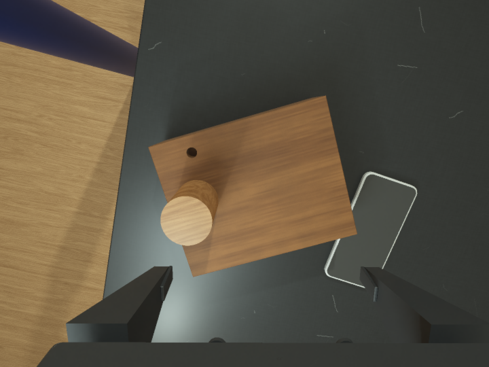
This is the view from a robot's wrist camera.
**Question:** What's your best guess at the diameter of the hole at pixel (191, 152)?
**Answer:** 11 mm

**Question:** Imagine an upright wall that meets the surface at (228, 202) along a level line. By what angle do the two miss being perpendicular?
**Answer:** 0 deg

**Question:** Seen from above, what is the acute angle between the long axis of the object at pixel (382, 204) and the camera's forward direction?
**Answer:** 17 deg

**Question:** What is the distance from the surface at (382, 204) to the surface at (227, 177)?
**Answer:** 202 mm

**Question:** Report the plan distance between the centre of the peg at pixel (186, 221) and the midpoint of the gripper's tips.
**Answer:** 65 mm

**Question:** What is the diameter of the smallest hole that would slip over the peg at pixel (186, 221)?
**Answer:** 44 mm

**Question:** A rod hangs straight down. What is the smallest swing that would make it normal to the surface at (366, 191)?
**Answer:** 0 deg

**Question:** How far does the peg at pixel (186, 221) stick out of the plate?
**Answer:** 67 mm

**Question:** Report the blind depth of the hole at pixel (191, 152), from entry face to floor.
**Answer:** 13 mm

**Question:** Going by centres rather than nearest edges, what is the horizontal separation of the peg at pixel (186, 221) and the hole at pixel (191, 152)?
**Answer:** 50 mm

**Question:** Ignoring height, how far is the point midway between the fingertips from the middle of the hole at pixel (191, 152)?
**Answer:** 69 mm

